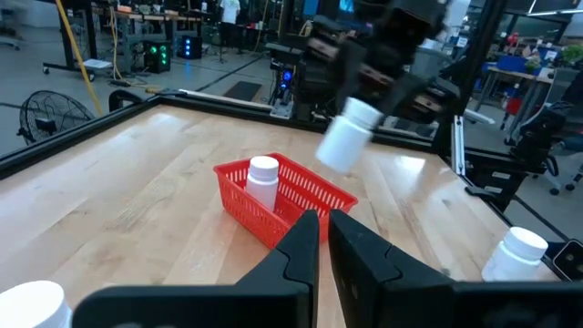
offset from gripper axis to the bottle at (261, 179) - Left by 5 cm, then down by 8 cm.
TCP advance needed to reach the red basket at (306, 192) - 28 cm.
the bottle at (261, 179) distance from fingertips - 25 cm.
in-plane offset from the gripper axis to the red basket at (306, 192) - Right by 1 cm, then down by 12 cm.
